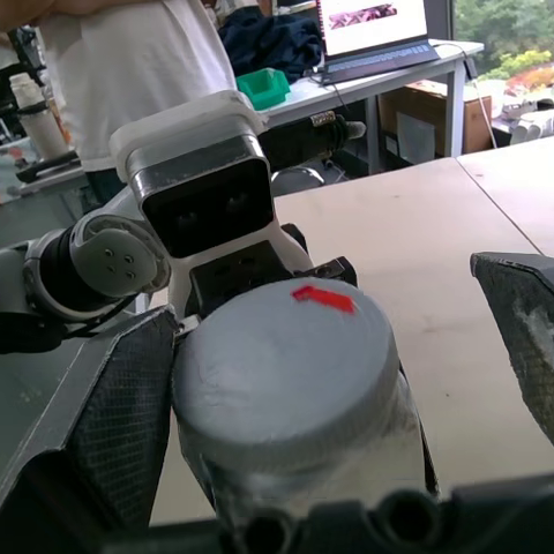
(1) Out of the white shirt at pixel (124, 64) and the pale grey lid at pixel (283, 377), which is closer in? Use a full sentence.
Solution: Of the white shirt at pixel (124, 64) and the pale grey lid at pixel (283, 377), the lower depth value goes to the pale grey lid.
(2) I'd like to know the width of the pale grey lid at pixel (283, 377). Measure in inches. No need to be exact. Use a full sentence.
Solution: A grasp on the pale grey lid at pixel (283, 377) requires a jaw opening of about 2 inches.
